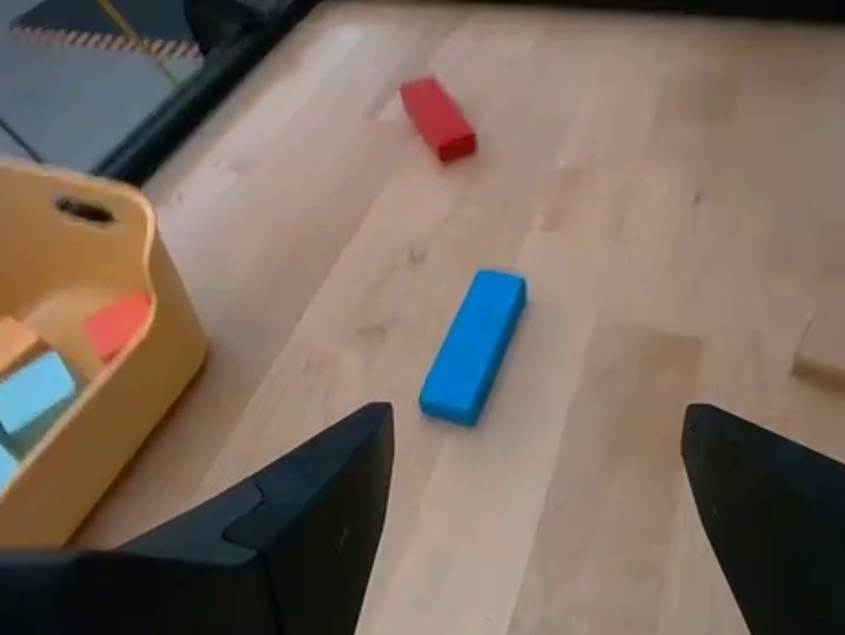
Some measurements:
Operator: If the right half of the photo were blacked out, could you still see the blue brick located at [32, 397]?
Robot: Yes.
Operator: Suppose the picture is reflected across a vertical line. Would the blue brick located at [32, 397] then sit to the left or right of the blue block located at [455, 388]?
Robot: Right.
